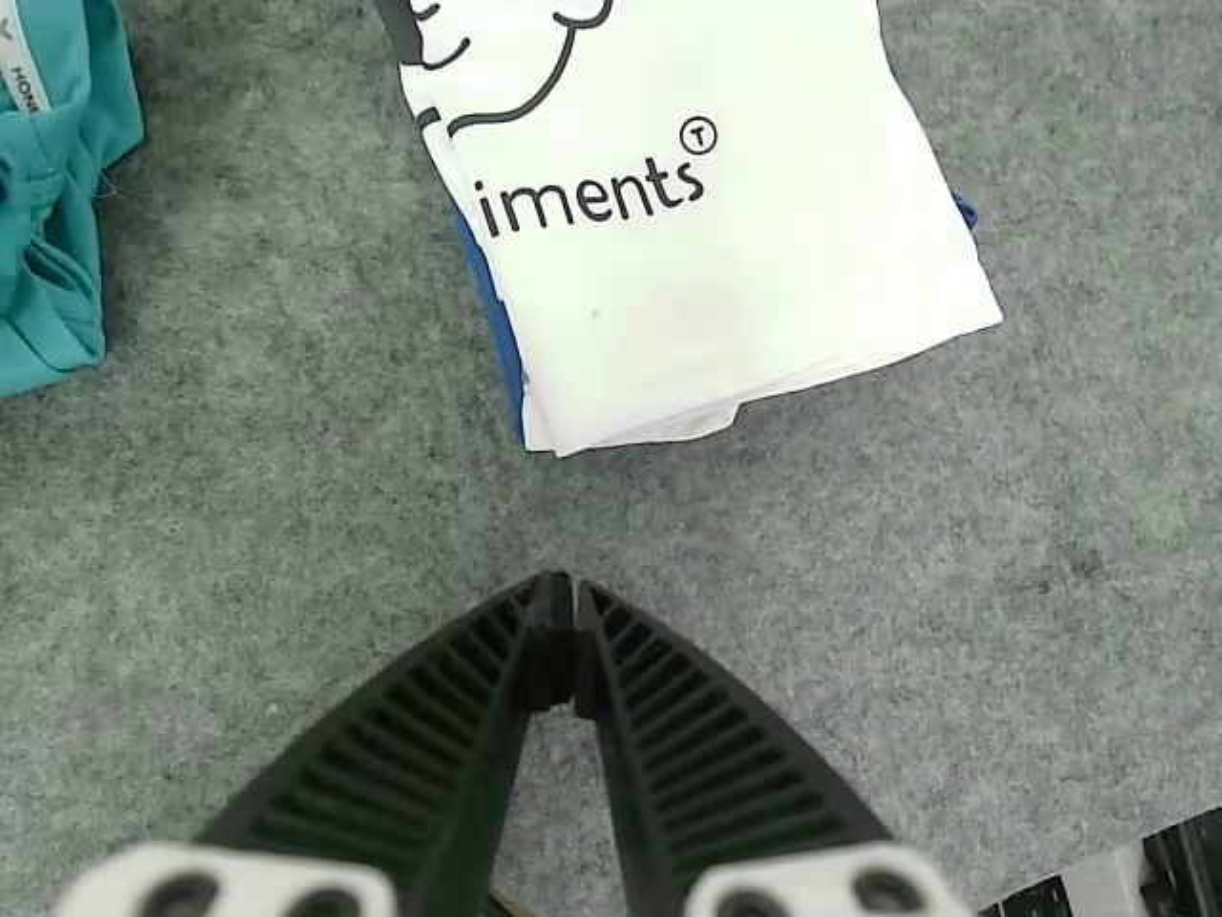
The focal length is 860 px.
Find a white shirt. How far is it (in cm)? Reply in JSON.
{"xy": [707, 209], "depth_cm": 26.8}
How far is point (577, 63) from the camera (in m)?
0.26
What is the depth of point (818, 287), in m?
0.27
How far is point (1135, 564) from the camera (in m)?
0.32
